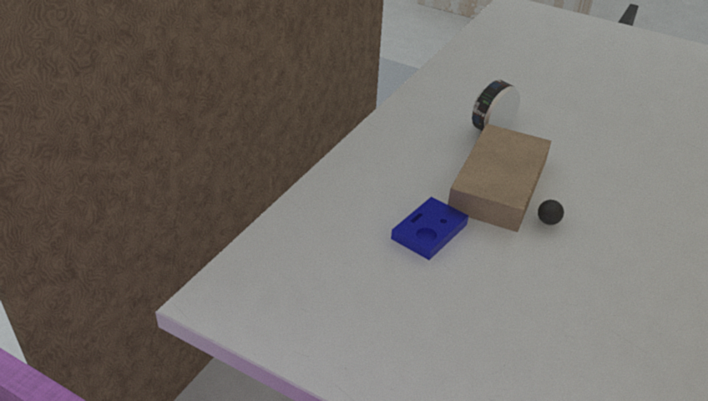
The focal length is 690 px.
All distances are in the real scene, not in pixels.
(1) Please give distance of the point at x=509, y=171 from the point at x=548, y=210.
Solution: 0.082 m
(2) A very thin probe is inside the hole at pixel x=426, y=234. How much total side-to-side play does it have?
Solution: 0.027 m
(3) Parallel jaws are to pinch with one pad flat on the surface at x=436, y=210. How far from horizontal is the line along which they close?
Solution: 90°
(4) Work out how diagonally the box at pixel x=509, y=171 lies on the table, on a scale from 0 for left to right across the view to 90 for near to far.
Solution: 66°
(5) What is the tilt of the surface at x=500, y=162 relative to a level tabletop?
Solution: 0°
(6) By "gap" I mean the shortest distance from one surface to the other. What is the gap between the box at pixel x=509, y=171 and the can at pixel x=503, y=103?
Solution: 0.005 m
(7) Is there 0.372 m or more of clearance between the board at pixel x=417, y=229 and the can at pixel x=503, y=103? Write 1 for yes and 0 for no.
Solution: 0
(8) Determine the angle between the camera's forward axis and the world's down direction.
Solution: 51°
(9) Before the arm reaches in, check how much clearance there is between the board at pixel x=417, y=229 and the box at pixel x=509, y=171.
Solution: 0.006 m
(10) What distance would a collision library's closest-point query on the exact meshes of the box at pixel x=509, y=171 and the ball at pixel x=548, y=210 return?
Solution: 0.015 m
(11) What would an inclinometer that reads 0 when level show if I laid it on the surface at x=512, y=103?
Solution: 90°
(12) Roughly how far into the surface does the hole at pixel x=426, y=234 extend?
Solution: 0.007 m
